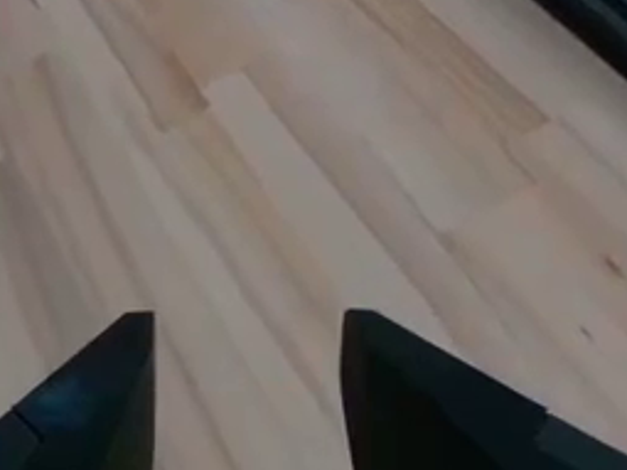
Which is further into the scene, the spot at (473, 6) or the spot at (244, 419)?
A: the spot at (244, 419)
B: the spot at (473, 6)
B: the spot at (473, 6)
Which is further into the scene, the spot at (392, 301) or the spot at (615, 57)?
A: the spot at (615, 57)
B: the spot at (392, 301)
A: the spot at (615, 57)
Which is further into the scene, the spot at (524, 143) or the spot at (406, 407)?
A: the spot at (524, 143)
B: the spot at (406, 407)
A: the spot at (524, 143)
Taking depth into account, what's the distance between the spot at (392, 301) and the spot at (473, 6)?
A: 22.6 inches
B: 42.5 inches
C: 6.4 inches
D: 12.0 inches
C: 6.4 inches
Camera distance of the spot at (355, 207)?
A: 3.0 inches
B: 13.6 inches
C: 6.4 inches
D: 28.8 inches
B: 13.6 inches
